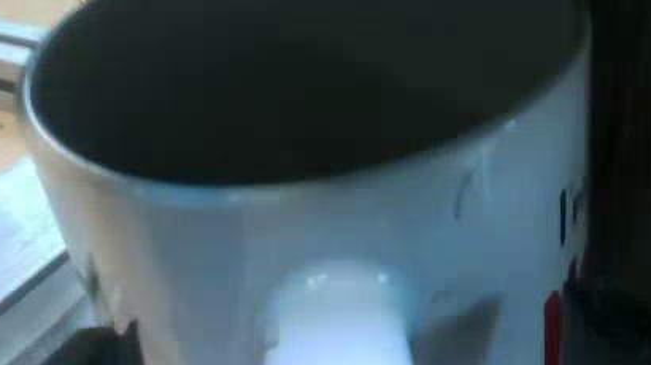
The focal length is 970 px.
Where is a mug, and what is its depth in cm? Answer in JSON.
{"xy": [350, 321], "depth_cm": 10.5}
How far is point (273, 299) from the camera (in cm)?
11.2
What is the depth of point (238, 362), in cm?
11.9
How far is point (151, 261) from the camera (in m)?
0.11
